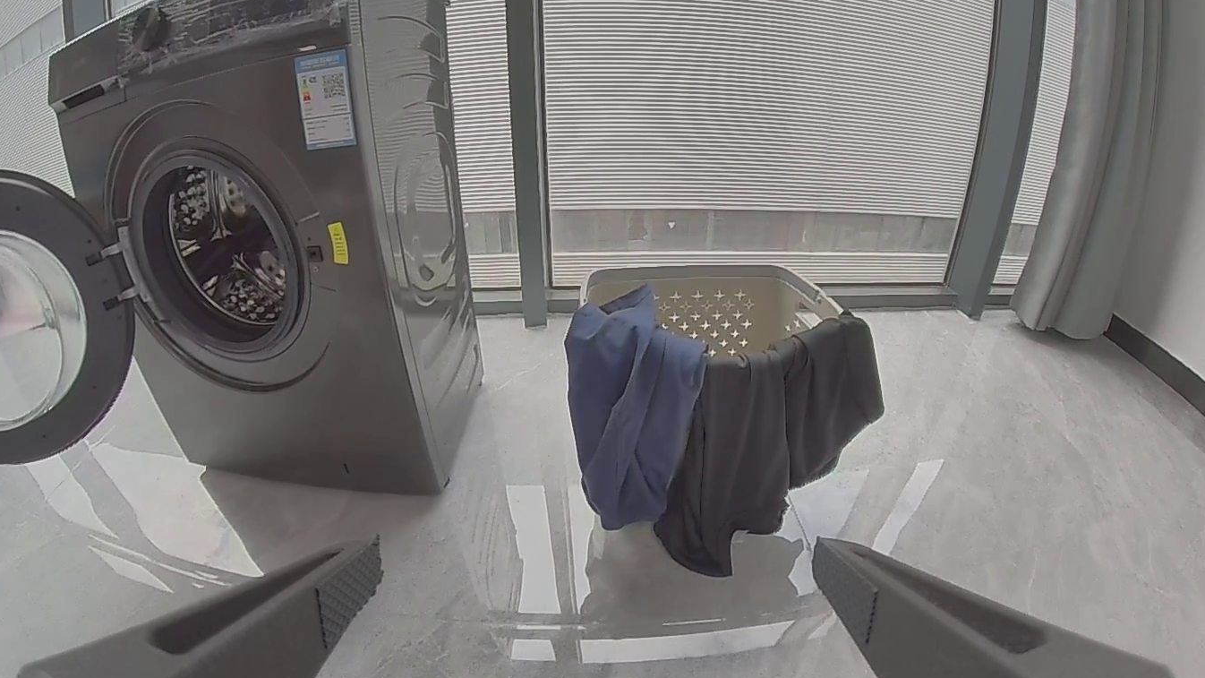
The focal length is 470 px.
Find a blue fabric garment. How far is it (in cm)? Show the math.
Location: (627, 404)
Edge pixels: (569, 410), (696, 404)
Apparent size = √((696 − 569)² + (410 − 404)²) = 127 px
Real size ≈ 16.0 cm
Depth = focal length × real size / apparent size = 470 × 16.0 / 127 = 59.2 cm
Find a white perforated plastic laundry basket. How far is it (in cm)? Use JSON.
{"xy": [774, 284], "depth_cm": 80.7}
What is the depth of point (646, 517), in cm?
63.3
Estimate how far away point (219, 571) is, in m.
0.595
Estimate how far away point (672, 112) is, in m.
1.232
